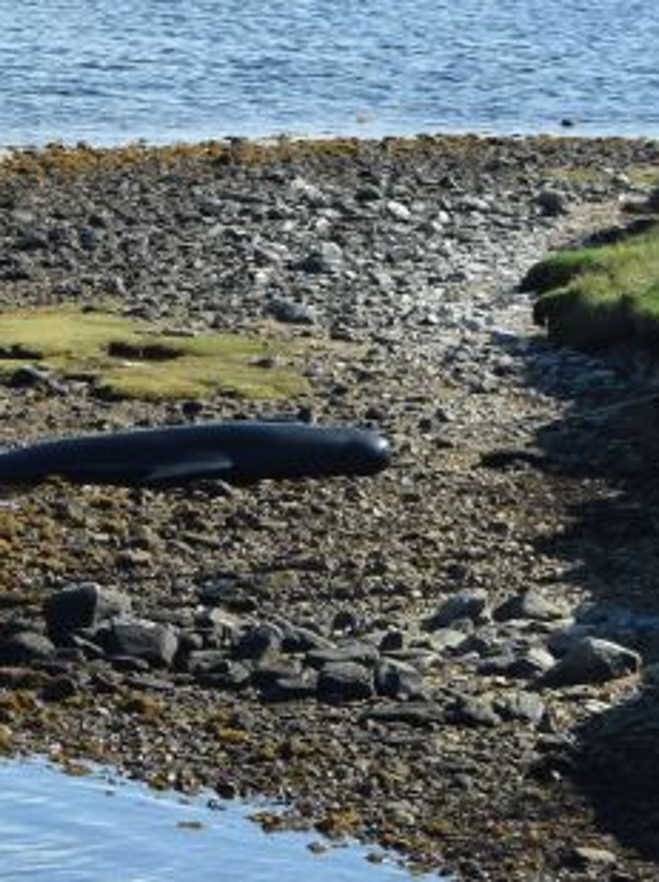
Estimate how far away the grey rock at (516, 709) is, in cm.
2010.9
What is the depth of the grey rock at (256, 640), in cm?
2148.4
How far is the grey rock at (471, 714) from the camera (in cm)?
2004.7
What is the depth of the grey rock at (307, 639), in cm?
2168.8
